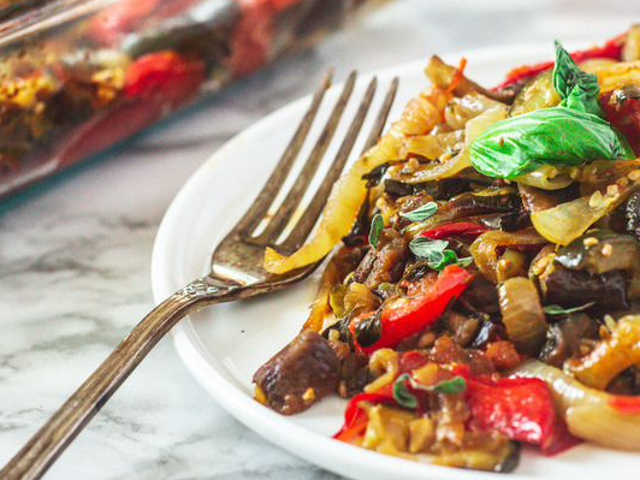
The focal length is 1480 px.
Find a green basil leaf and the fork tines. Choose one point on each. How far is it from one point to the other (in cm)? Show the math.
Green basil leaf: at (552, 129), depth ≈ 32.6 cm
Fork tines: at (310, 167), depth ≈ 39.7 cm
Gap across the image ≈ 5.5 cm
Depth gap = 39.7 - 32.6 = 7.1 cm
Distance = √(gap across the image² + depth gap²) = √(5.5² + 7.1²) = 9.0 cm
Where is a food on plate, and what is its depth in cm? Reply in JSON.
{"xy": [552, 264], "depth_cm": 32.5}
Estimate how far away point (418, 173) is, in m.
0.360
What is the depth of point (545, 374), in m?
0.315
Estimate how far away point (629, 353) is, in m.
0.310
